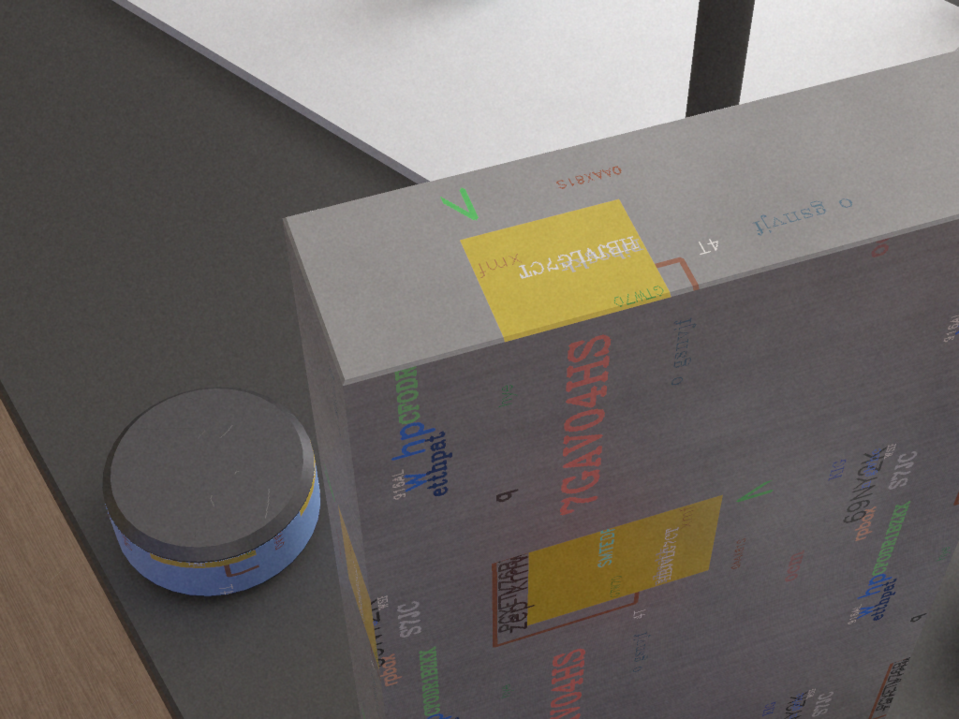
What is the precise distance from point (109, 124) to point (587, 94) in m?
0.244

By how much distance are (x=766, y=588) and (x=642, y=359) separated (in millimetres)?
140

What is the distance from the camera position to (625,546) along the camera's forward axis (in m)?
0.436

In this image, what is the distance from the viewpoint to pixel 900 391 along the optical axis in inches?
16.61

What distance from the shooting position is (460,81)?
32.47 inches

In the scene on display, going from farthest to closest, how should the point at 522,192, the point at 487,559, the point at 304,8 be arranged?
the point at 304,8, the point at 487,559, the point at 522,192

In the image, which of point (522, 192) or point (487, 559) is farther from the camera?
point (487, 559)

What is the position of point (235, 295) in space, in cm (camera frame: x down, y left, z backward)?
(-3.0, 11.3, -74.7)

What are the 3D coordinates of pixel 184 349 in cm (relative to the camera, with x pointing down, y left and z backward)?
(-0.4, 13.3, -72.7)

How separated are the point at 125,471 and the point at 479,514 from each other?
28.2cm

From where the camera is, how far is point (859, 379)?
1.346 ft

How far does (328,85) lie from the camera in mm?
824

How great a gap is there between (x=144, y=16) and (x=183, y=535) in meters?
0.357

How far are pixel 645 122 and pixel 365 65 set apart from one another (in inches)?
5.86

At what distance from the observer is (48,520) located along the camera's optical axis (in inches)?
68.54

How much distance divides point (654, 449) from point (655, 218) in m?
0.064

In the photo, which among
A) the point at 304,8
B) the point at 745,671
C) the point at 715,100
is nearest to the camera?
the point at 745,671

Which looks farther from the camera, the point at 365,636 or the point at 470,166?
the point at 470,166

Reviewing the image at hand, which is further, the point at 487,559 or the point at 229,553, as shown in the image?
the point at 229,553

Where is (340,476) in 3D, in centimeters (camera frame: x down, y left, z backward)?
(2.9, 3.5, -40.4)

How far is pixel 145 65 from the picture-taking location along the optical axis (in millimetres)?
847

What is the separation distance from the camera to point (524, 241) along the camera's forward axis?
36.7 centimetres

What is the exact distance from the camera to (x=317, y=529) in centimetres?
66.7
